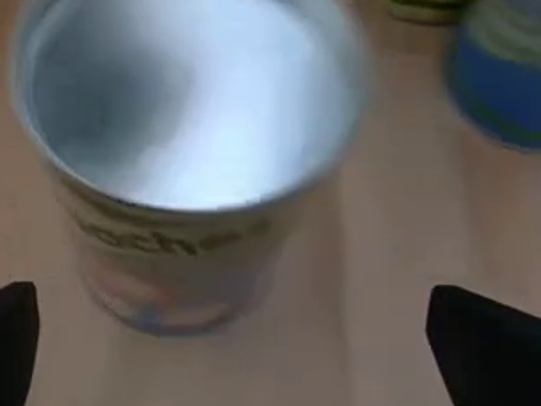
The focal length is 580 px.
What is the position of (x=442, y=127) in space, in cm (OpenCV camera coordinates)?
(6.5, -2.9, 23.5)

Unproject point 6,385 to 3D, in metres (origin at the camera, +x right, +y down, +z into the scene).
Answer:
(-0.041, 0.029, 0.085)

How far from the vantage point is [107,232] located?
11.0cm

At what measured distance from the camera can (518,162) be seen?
233mm

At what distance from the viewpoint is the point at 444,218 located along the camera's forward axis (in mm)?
217

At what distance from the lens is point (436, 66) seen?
0.812 feet

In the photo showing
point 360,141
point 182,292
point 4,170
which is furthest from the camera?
point 360,141

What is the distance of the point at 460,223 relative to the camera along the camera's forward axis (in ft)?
0.713

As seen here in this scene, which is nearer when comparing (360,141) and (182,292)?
(182,292)

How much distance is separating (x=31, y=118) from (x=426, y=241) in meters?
0.151

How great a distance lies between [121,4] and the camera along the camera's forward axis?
114 mm

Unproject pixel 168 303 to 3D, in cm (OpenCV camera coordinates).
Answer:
(-2.7, 2.6, 14.6)

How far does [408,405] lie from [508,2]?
13.6 centimetres

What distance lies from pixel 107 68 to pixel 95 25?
0.010 m

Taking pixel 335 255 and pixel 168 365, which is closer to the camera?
pixel 168 365

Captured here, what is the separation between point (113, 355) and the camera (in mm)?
175

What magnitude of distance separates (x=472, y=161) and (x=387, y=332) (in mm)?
78

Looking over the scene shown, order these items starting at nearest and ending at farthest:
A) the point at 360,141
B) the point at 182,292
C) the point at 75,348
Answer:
the point at 182,292 < the point at 75,348 < the point at 360,141

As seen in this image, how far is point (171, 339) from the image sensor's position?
0.180m

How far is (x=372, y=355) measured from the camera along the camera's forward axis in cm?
19.0

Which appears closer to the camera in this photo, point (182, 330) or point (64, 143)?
point (64, 143)

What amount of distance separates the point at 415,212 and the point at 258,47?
11.9 cm

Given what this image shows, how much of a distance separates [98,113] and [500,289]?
15.9 centimetres
